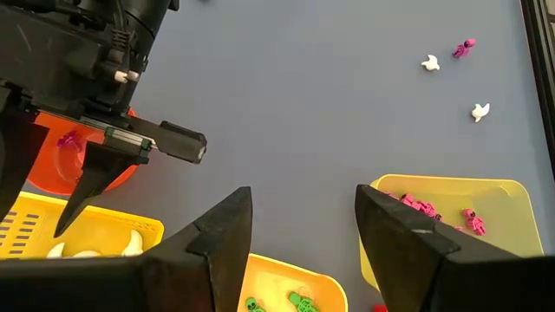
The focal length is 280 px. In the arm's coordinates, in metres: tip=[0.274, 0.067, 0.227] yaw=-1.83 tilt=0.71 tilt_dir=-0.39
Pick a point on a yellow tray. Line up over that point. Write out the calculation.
Yellow tray: pixel (496, 198)
Where the gripper would land: (263, 239)
Offset right in the image: about 0.285 m
Offset up in the image: about 0.048 m
Image right, in the arm's axes = (cos(yaw), sin(yaw)) = (cos(-1.83), sin(-1.83)) = (-0.256, -0.967)
Image up, in the arm's axes = (-sin(yaw), cos(yaw)) = (0.967, -0.256)
Move = offset right * image right + offset up * image up = 0.285 * (-0.256, -0.967) + 0.048 * (0.967, -0.256) = (-0.027, -0.288) m
Goal = tip + move = (0.274, 0.067) + (-0.027, -0.288) = (0.247, -0.221) m
Distance to move = sqrt((-0.027)^2 + (-0.288)^2) = 0.289 m
Lined up before the move (within 0.02 m)? 0.289 >= 0.02, so no
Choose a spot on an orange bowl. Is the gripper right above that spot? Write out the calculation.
Orange bowl: pixel (47, 178)
Where the gripper would land: (263, 239)
Offset right in the image: about -0.230 m
Offset up in the image: about 0.056 m
Image right, in the arm's axes = (cos(yaw), sin(yaw)) = (cos(-1.83), sin(-1.83)) = (-0.256, -0.967)
Image up, in the arm's axes = (-sin(yaw), cos(yaw)) = (0.967, -0.256)
Move = offset right * image right + offset up * image up = -0.230 * (-0.256, -0.967) + 0.056 * (0.967, -0.256) = (0.113, 0.208) m
Goal = tip + move = (0.274, 0.067) + (0.113, 0.208) = (0.387, 0.275) m
Distance to move = sqrt(0.113^2 + 0.208^2) = 0.237 m
Lined up (within 0.02 m)? 0.237 >= 0.02, so no
